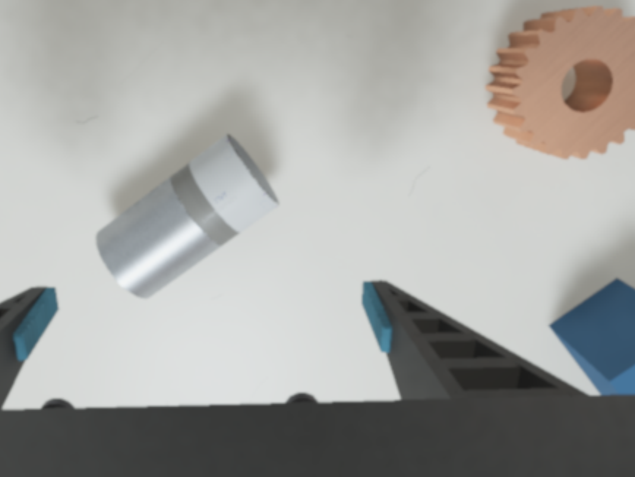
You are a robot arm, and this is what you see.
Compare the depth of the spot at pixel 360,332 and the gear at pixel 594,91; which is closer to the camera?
gear at pixel 594,91
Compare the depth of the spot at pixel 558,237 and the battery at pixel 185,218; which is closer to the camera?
battery at pixel 185,218
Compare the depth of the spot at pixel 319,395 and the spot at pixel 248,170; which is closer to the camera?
spot at pixel 248,170
